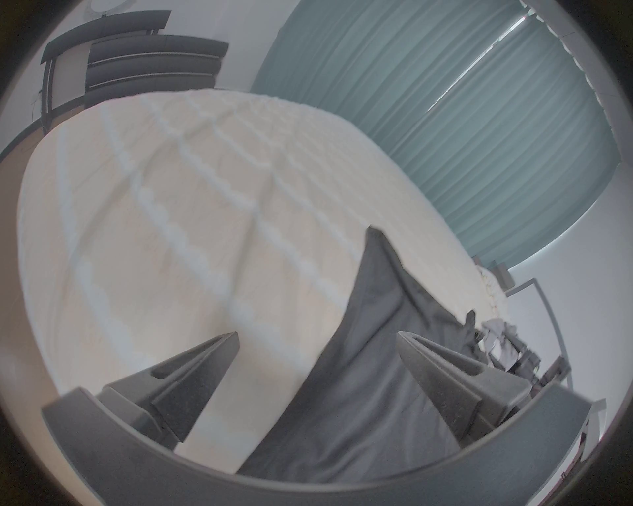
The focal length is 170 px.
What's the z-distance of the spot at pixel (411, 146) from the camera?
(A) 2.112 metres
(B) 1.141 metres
(B) 1.141 metres
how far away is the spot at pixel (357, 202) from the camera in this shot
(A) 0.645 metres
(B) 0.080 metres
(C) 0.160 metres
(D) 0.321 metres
(D) 0.321 metres
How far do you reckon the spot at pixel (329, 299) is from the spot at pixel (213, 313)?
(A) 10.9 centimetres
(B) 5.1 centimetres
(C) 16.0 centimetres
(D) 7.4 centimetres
(A) 10.9 centimetres
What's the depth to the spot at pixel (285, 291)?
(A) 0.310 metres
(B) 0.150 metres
(B) 0.150 metres
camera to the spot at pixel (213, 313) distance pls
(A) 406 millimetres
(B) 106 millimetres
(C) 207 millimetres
(B) 106 millimetres
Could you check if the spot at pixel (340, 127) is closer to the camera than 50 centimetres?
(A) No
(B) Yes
(A) No
